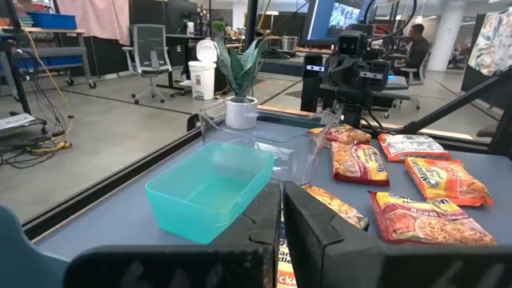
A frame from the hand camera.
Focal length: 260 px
**would 8 cm of forward travel leave the gripper short of the red-and-yellow noodle packet at pixel (429, 222)**
Yes.

**How should I move, left or right, to get my gripper in line with the red-and-yellow noodle packet at pixel (429, 222)?**
Right.

**In its own camera frame, must the tool tip rise or drop to point straight at the red-and-yellow noodle packet at pixel (429, 222)?**
Down.

